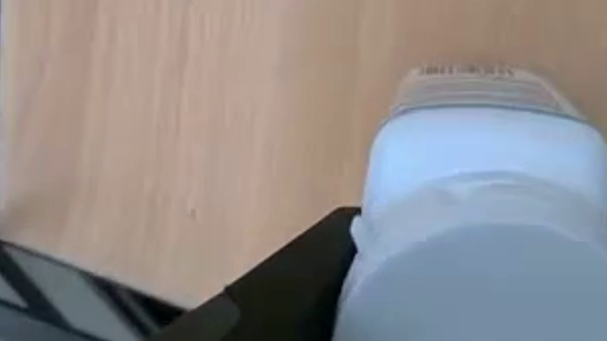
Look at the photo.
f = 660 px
[request] How far from the camera would you say the spot at x=106, y=67 is?
[reply] Around 0.191 m.
[request] Would the spot at x=329, y=29 be more than 0.27 m from the camera in this shot?
[reply] No.
[request] For the spot at x=498, y=61 and the spot at x=407, y=171, whose distance to the camera is larger?
[reply] The spot at x=498, y=61.
[request] distance from camera to the spot at x=534, y=339?
[reply] Around 0.069 m.
